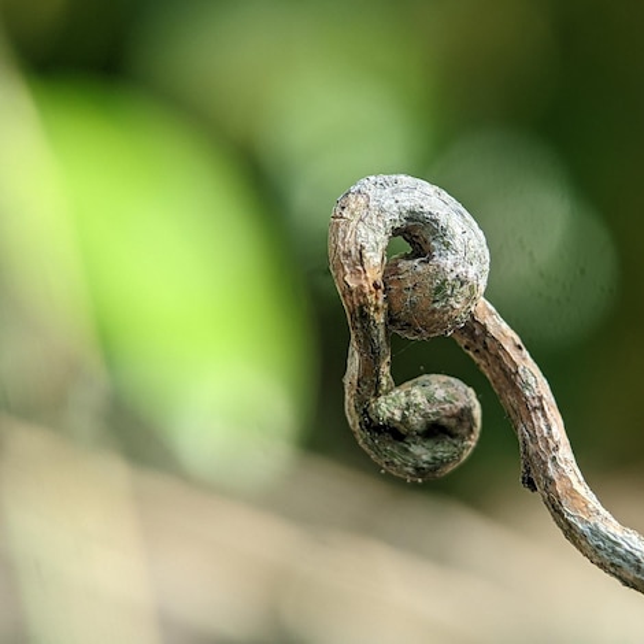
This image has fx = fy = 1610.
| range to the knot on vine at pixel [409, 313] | 16.0cm |
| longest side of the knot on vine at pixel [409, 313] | 3.0cm |
